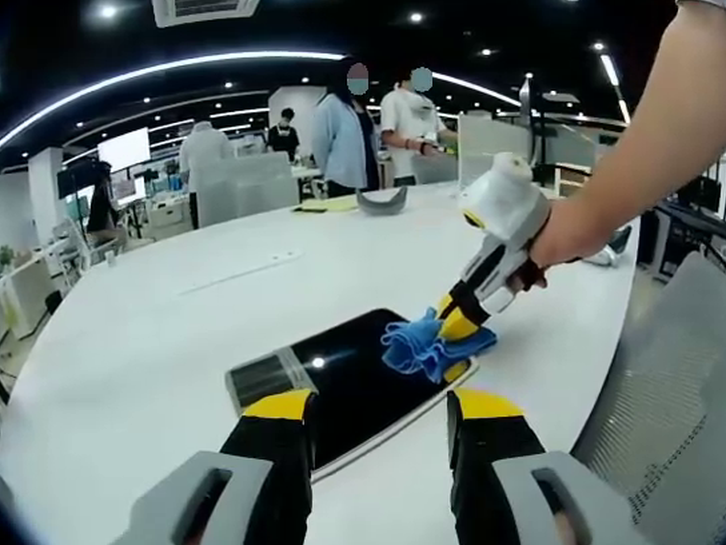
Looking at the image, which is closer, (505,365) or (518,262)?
(518,262)

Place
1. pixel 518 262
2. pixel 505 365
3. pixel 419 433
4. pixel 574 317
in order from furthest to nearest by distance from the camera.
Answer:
1. pixel 574 317
2. pixel 505 365
3. pixel 518 262
4. pixel 419 433

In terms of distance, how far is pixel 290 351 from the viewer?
0.32 meters

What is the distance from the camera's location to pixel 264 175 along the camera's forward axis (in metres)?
1.20

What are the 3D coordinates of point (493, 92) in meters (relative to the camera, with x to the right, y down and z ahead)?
(2.674, -3.742, 4.574)

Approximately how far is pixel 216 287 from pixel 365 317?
313 mm

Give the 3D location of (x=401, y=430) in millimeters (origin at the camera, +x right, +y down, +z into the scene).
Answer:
(32, 137, 217)

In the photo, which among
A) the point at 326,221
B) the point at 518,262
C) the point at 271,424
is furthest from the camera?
the point at 326,221

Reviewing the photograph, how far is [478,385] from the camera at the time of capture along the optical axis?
0.840 ft

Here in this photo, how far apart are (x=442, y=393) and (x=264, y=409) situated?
207 millimetres

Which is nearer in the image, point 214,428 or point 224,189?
point 214,428

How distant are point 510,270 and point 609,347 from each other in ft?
0.69

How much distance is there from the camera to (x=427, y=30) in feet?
10.31

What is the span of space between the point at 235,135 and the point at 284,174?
507.8 centimetres

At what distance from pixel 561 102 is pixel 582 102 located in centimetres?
59.2

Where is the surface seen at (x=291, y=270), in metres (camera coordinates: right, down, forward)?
(-0.141, -0.004, 0.549)

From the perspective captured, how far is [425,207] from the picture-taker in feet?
3.28

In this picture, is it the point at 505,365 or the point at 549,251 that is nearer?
the point at 549,251

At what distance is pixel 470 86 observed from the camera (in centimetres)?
456.4

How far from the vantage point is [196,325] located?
15.04 inches

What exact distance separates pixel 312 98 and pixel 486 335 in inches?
242.01

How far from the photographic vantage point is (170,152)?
4.60 meters

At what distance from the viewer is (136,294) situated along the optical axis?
489 millimetres
